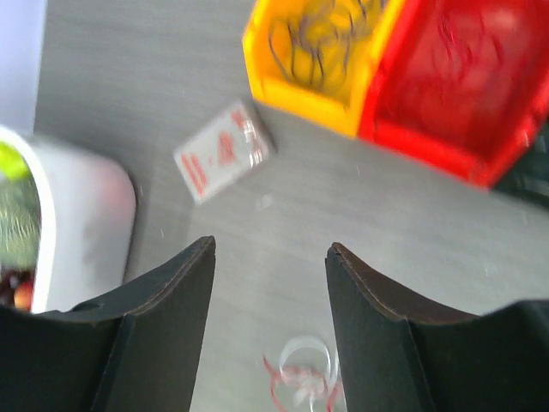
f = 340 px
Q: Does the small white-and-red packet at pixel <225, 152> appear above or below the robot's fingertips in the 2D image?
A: above
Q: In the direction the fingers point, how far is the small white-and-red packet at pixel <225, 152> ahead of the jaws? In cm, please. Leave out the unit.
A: 20.6
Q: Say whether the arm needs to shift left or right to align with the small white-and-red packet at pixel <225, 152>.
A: left
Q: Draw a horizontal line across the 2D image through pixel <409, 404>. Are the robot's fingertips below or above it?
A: above
